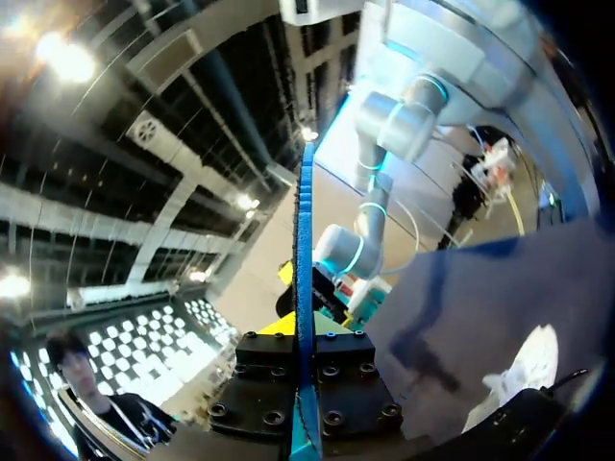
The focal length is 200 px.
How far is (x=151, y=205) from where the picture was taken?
3.909 metres

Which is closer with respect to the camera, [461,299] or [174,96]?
[461,299]

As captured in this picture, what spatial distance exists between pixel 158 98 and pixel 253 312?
4170 millimetres

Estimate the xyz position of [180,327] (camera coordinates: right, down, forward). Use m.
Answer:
(-4.818, 3.519, 6.132)

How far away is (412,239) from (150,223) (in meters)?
5.437

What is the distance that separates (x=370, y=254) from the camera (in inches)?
20.06

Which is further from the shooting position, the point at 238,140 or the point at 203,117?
the point at 238,140

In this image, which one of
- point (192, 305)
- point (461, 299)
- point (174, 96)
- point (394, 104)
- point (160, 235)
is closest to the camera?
point (394, 104)

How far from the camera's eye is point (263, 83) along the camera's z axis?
12.900 ft

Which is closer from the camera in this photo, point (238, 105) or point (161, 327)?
point (238, 105)

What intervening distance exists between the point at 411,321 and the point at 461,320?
0.249 meters

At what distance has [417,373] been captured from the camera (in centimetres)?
40.0

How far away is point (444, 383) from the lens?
28.9 cm

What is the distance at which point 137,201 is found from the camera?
3498 millimetres

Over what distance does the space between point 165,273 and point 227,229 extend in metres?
2.757

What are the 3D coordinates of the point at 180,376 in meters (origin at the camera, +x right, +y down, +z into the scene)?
(-4.879, 5.505, 5.302)

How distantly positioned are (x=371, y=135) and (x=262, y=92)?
5248mm

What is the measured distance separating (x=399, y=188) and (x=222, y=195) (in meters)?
5.060

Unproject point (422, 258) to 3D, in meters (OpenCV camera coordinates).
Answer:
(0.583, 0.118, 0.895)

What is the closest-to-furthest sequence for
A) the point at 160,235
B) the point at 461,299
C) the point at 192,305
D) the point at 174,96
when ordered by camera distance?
the point at 461,299 → the point at 174,96 → the point at 160,235 → the point at 192,305

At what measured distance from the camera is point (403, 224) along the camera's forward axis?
2.106 metres

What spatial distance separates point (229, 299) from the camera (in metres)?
2.557

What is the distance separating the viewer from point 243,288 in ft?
8.269
